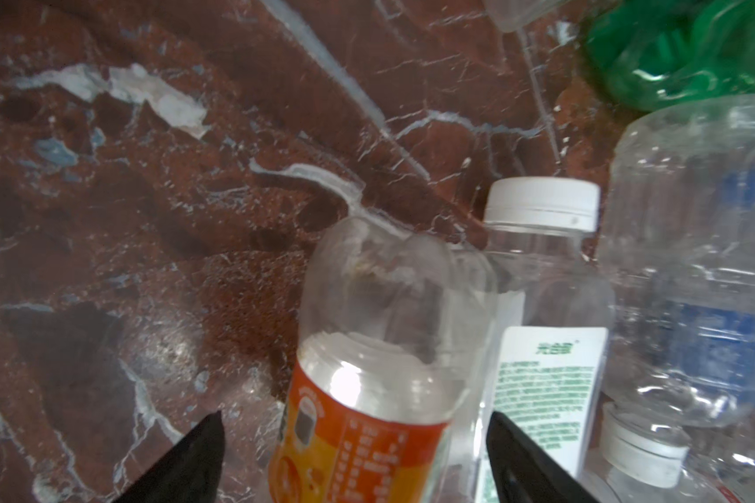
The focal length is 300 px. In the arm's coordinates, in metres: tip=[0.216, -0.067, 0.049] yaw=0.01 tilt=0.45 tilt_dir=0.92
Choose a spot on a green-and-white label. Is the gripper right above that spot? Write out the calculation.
Green-and-white label: at (548, 365)
Spot straight below the gripper: (352, 434)
Gap right in the image ≈ 0.080 m
Gap up in the image ≈ 0.010 m
Image right, in the arm's axes = (cos(yaw), sin(yaw)) = (cos(0.01), sin(0.01)) = (1.000, 0.010)
Image up, in the arm's axes = (-sin(yaw), cos(yaw)) = (-0.010, 1.000)
Move = gap right × image right + gap up × image up = 0.080 × (1.000, 0.010) + 0.010 × (-0.010, 1.000) = (0.080, 0.011) m
New position = tip + move = (0.216, -0.067) + (0.080, 0.011) = (0.296, -0.056) m
Length of the move = √(0.080² + 0.011²) = 0.081 m
Lined up (within 0.02 m)? 0.081 ≥ 0.02, so no
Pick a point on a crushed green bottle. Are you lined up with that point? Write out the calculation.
Crushed green bottle: at (671, 52)
Spot straight below the gripper: (352, 434)
Gap right in the image ≈ 0.134 m
Gap up in the image ≈ 0.126 m
Image right, in the arm's axes = (cos(yaw), sin(yaw)) = (cos(0.01), sin(0.01)) = (1.000, 0.010)
Image up, in the arm's axes = (-sin(yaw), cos(yaw)) = (-0.010, 1.000)
Move = gap right × image right + gap up × image up = 0.134 × (1.000, 0.010) + 0.126 × (-0.010, 1.000) = (0.133, 0.127) m
New position = tip + move = (0.216, -0.067) + (0.133, 0.127) = (0.349, 0.060) m
Length of the move = √(0.133² + 0.127²) = 0.184 m
Lined up (within 0.02 m)? 0.184 ≥ 0.02, so no
